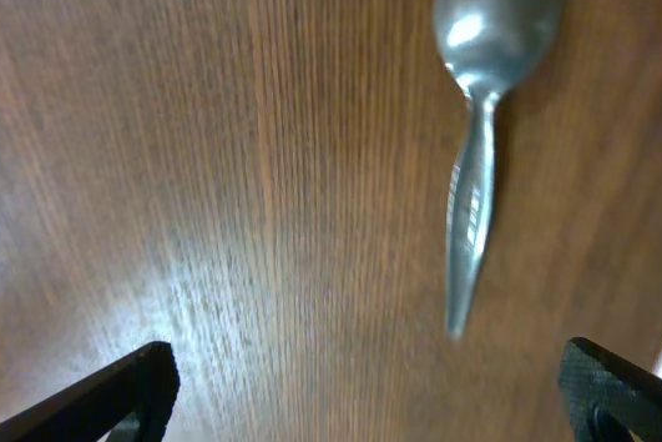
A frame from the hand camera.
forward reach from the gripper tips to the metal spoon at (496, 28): 4 cm
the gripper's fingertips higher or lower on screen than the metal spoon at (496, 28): Lower
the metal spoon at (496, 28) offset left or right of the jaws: Right 3 cm
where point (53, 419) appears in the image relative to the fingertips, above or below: Below
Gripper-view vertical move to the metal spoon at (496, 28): Up
